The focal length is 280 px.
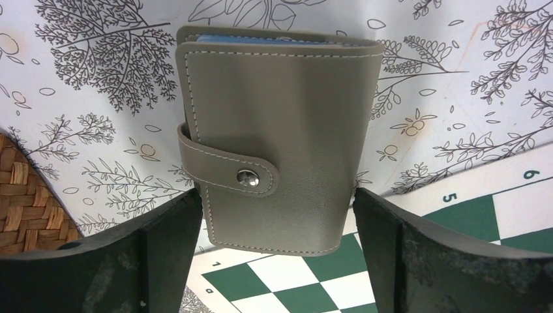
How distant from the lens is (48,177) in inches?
6.44

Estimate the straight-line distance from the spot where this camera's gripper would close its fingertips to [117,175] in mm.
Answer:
91

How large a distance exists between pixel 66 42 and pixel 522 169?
21.6 cm

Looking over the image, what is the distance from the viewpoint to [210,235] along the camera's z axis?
0.148 m

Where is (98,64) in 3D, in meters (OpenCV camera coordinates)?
(-0.081, -0.043, 0.124)

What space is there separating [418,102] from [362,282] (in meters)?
0.127

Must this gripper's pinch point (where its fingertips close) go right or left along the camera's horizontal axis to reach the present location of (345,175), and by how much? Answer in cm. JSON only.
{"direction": "right", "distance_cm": 3.0}

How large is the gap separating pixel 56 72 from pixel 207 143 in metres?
0.080

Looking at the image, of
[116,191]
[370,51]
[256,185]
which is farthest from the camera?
[116,191]

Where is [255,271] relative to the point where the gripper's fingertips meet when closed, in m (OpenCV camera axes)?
(-0.015, 0.058, 0.043)

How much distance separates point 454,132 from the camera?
12.8cm

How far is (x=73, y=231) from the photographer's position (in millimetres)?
181

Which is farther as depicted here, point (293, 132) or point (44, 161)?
point (44, 161)

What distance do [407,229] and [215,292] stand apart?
0.169 metres

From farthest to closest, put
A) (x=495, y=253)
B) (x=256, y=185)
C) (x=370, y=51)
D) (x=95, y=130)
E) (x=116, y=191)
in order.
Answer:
(x=116, y=191) > (x=95, y=130) > (x=256, y=185) > (x=370, y=51) > (x=495, y=253)

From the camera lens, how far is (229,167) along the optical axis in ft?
0.392

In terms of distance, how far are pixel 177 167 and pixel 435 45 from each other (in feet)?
0.436

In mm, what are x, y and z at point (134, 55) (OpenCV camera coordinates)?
(-63, -45, 121)

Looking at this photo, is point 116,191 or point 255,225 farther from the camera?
point 116,191

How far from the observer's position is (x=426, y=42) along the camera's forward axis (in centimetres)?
10.9

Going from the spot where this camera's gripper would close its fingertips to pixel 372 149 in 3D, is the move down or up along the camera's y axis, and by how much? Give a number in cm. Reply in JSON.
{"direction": "up", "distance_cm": 2.3}

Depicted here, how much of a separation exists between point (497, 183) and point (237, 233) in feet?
0.436

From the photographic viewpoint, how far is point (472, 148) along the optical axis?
132 mm

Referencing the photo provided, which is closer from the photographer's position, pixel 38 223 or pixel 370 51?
pixel 370 51

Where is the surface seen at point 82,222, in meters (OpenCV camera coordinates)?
(-0.128, 0.041, 0.182)

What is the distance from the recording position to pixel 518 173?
0.445 feet

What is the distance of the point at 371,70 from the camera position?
101 millimetres
